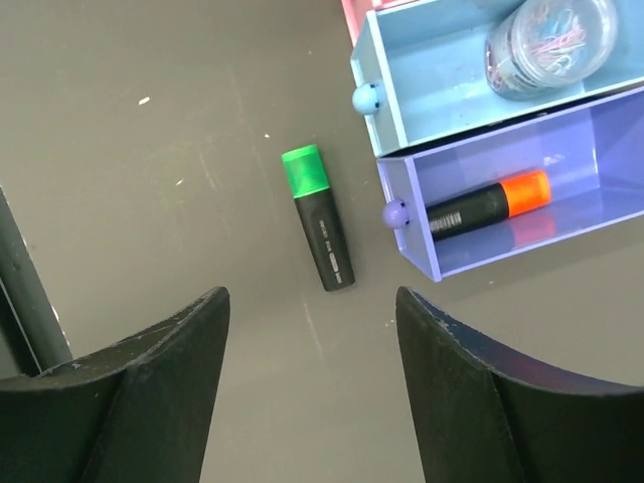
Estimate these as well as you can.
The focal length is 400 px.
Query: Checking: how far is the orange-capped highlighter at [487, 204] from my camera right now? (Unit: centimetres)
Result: Somewhere near 28.3 centimetres.
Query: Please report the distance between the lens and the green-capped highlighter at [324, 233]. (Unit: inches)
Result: The green-capped highlighter at [324, 233] sits about 11.2 inches away.
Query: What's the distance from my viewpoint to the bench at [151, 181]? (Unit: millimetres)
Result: 287 millimetres, roughly.
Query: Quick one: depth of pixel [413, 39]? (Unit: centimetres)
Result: That's 26.5 centimetres.
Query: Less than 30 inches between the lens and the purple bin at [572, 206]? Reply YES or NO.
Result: YES
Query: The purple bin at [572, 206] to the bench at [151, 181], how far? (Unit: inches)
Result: It's about 12.0 inches.
